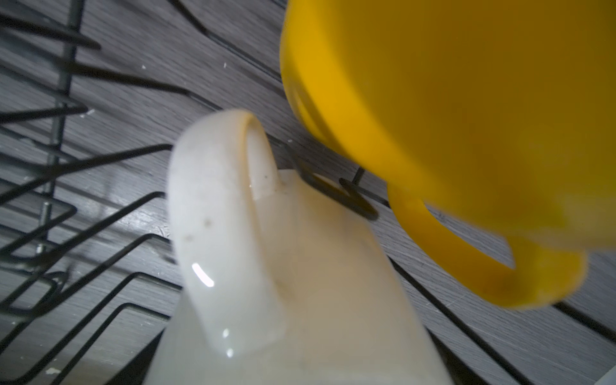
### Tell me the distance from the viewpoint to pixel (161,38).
4.4 inches

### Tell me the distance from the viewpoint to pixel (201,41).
4.5 inches

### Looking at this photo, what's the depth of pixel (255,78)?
4.8 inches

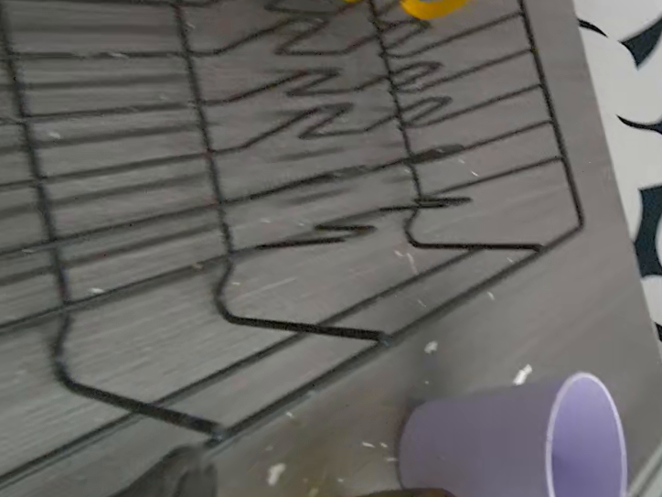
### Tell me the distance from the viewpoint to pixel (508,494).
13.8 inches

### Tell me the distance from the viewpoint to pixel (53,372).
12.6 inches

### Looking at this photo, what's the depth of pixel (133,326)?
13.4 inches

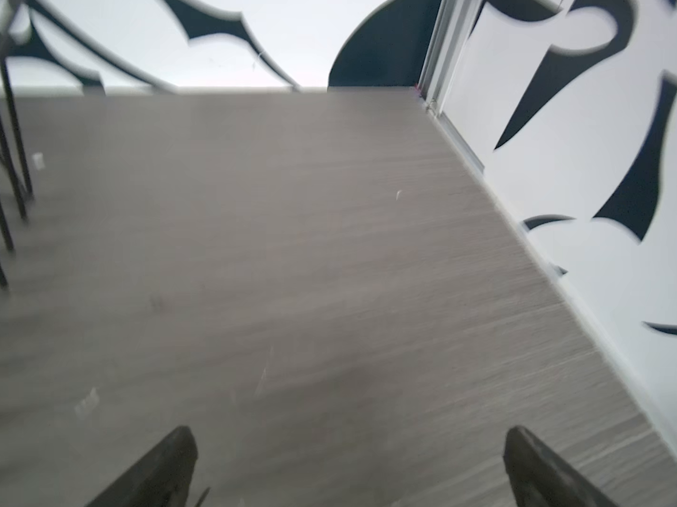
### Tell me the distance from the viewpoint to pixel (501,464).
7.0 inches

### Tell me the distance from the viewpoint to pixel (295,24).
15.2 inches

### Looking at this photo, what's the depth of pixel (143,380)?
7.3 inches

